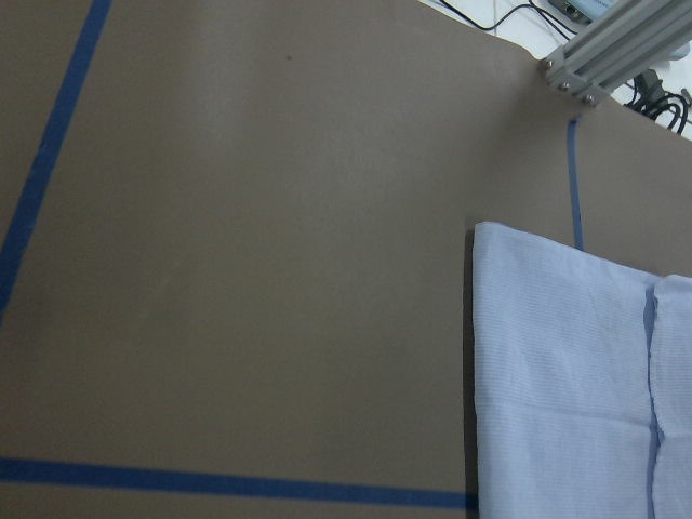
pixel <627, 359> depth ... 41 centimetres
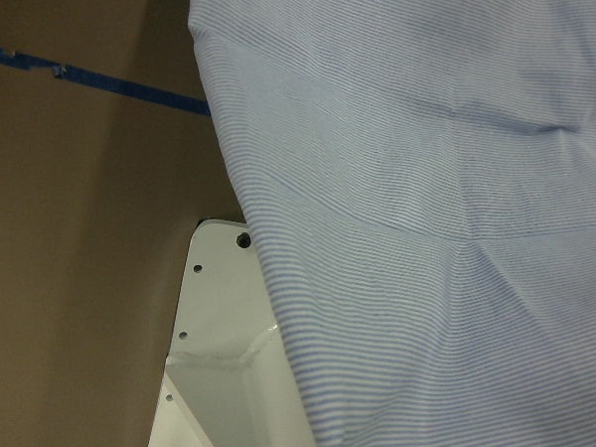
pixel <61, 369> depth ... 37 centimetres
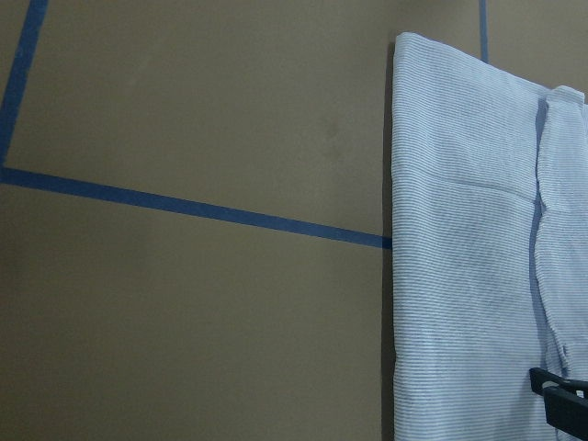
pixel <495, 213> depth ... 40 centimetres
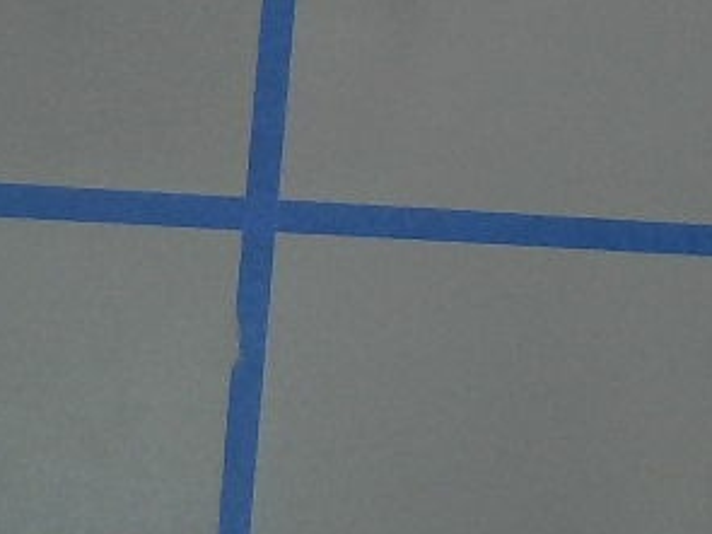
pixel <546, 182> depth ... 35 centimetres
